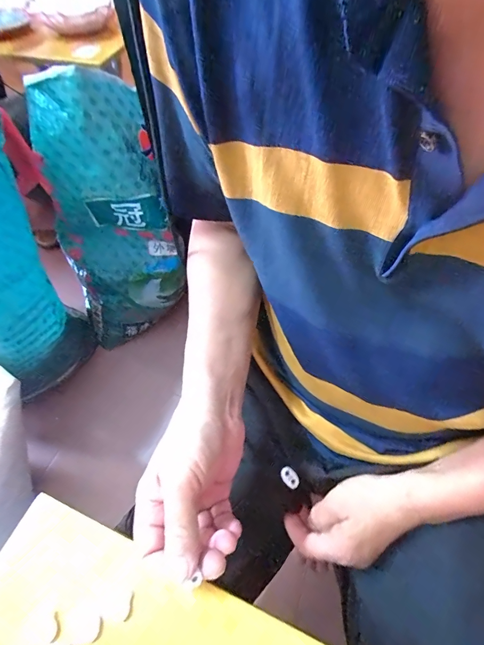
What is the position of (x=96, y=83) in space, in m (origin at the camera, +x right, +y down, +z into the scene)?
(-0.234, -0.384, 0.547)

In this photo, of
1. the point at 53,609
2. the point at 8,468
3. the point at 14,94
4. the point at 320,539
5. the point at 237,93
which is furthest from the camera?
the point at 14,94

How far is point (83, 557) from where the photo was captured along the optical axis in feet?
0.857

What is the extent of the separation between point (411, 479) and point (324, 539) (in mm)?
104

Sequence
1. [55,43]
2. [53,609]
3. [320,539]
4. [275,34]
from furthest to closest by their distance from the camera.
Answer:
[55,43], [320,539], [53,609], [275,34]

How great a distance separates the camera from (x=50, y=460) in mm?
780

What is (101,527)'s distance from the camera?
273 millimetres

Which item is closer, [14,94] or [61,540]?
[61,540]

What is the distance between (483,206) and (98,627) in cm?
35.4

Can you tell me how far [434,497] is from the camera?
0.298 meters

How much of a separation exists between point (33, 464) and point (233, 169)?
0.796 metres

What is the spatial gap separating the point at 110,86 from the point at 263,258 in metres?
0.500

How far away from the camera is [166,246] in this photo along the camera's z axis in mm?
737

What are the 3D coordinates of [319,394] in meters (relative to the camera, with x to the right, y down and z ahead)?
(0.080, 0.074, 0.352)

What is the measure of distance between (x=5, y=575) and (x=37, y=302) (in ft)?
1.633

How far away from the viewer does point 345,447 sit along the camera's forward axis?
1.185 ft

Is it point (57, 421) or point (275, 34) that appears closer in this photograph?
point (275, 34)

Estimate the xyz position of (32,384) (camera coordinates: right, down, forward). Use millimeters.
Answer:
(-457, 134, 742)

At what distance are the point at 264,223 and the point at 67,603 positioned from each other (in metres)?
0.314

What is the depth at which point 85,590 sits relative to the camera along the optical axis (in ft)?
0.825

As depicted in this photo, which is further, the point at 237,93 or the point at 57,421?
the point at 57,421

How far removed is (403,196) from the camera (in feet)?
0.614

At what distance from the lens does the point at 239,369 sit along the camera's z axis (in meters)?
0.307
